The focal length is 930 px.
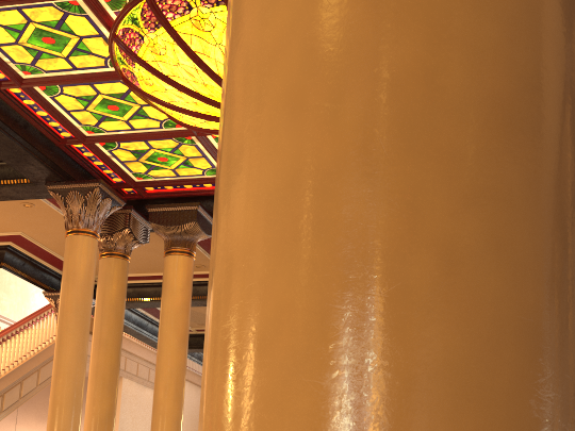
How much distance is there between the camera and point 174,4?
23.9 ft

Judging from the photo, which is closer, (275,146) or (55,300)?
(275,146)

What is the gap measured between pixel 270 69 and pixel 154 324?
57.7 ft

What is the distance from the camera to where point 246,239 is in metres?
0.78

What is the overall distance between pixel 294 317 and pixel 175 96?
7583mm

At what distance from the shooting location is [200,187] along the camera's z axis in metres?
11.3

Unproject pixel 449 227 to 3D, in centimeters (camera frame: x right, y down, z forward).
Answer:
(13, 1, 72)

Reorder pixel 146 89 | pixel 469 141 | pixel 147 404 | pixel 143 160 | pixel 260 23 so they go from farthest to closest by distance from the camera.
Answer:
pixel 147 404 → pixel 143 160 → pixel 146 89 → pixel 260 23 → pixel 469 141

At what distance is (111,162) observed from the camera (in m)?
10.6

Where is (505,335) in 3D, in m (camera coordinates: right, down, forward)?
(0.17, 0.09, 0.70)

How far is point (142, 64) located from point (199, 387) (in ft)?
63.5

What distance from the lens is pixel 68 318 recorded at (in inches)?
396

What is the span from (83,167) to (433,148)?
1026 cm

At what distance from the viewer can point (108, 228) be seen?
11.1 meters

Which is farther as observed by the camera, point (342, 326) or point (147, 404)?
point (147, 404)

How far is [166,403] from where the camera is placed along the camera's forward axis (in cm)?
1033

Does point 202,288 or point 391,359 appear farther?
point 202,288

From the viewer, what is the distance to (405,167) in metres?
0.74

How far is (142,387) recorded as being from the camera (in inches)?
884

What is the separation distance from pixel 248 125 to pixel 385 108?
13cm

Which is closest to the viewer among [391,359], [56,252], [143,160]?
[391,359]

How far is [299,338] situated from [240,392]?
0.07m

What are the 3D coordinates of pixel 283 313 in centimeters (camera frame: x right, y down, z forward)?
(0, 8, 73)
